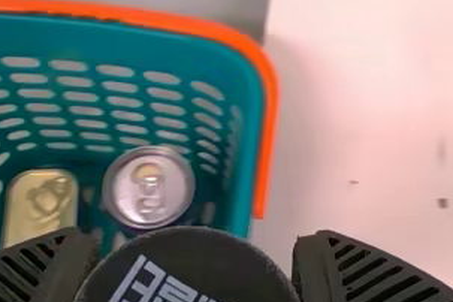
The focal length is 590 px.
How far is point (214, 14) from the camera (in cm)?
56.5
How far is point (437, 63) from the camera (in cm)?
40.4
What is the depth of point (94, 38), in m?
0.382
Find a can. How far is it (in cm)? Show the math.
Position in the image: (41, 195)
Endpoints: (6, 207), (76, 207)
Apparent size = 76 − 6 = 70 px
Real size ≈ 5.6 cm
Distance from the camera = focal length × real size ÷ apparent size = 590 × 5.6 ÷ 70 = 47.2 cm
